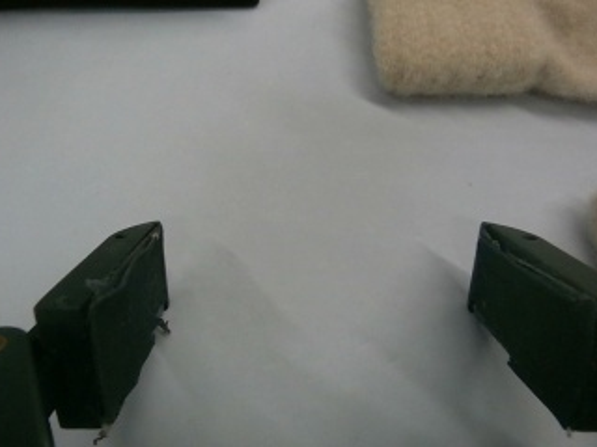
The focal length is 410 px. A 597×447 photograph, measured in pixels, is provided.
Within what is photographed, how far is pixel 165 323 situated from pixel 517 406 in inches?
3.36

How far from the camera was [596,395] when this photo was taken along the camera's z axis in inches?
2.44

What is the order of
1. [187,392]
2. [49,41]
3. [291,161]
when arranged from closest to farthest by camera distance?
[187,392]
[291,161]
[49,41]

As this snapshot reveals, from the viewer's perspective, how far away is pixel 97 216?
0.114 meters

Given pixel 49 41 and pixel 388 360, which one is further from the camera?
pixel 49 41

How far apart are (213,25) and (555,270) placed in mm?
145

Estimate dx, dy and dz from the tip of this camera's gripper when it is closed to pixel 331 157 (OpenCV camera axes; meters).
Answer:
(0.005, -0.027, 0.014)

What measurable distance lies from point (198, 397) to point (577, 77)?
0.146 metres

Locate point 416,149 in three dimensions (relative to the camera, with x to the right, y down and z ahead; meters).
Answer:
(0.037, -0.023, 0.129)

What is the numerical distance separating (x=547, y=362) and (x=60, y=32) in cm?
18.5

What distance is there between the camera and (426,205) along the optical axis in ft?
0.392

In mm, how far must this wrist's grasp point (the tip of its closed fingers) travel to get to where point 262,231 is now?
16

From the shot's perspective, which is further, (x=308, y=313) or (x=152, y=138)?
(x=152, y=138)

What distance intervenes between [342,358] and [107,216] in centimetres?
7.6

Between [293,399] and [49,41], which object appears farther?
[49,41]

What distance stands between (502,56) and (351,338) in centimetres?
9.8

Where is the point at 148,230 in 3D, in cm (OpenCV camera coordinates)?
(-3.2, 0.1, 8.4)

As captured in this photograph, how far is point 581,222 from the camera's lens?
0.389 feet

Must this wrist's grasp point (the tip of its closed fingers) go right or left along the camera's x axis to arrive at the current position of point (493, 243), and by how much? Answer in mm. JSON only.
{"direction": "right", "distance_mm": 34}

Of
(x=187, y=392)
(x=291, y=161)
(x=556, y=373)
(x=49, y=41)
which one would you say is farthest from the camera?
(x=49, y=41)

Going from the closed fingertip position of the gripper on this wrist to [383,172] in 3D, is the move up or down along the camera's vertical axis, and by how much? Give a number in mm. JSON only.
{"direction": "up", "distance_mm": 22}

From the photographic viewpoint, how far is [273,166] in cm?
12.4

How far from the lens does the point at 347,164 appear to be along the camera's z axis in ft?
0.412

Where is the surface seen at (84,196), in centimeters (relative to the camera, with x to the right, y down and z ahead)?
(-6.3, -0.8, 11.7)

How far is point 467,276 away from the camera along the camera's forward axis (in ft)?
0.358

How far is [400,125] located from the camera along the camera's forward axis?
5.27 inches

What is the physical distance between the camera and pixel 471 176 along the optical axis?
12.5 centimetres
